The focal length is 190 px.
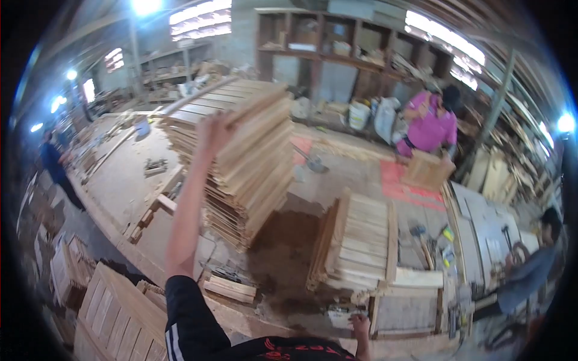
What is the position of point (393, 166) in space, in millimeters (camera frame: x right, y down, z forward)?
(848, -132, 1413)

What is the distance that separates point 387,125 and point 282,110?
2655mm

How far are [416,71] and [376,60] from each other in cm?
62.4

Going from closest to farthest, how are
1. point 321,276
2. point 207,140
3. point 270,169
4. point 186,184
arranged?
point 186,184, point 207,140, point 321,276, point 270,169

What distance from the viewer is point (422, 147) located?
1.427m

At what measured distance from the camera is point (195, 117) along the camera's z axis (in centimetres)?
48.6

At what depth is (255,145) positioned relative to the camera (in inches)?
24.51

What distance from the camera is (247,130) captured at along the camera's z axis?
0.548 m

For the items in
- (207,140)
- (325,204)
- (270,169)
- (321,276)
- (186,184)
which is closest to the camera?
(186,184)

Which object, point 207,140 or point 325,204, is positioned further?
point 325,204

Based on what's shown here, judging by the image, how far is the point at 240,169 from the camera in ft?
1.955

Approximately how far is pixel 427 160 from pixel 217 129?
1.416 meters

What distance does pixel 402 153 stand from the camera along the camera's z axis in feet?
4.834

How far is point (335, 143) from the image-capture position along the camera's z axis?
1568mm

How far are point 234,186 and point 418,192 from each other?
1313mm

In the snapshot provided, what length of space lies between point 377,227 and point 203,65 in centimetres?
506.0

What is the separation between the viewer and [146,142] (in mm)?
1516

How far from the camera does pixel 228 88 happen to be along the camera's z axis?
63.7cm

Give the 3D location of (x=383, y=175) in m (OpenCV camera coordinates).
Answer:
(0.677, -0.048, 1.289)

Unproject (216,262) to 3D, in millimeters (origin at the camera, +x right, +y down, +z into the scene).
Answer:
(-386, 401, 803)

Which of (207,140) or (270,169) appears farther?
(270,169)

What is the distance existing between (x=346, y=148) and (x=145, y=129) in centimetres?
221.0
